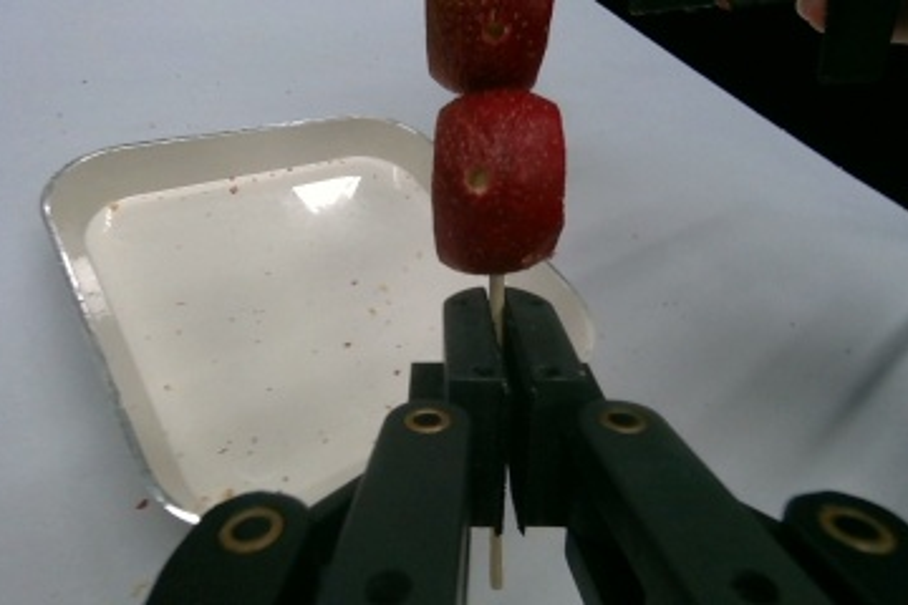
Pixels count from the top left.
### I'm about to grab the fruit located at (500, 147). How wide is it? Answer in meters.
0.020

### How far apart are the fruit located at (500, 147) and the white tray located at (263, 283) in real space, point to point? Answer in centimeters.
13.1

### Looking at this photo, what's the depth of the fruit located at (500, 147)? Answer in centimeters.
8.0

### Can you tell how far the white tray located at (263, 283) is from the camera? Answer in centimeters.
19.0

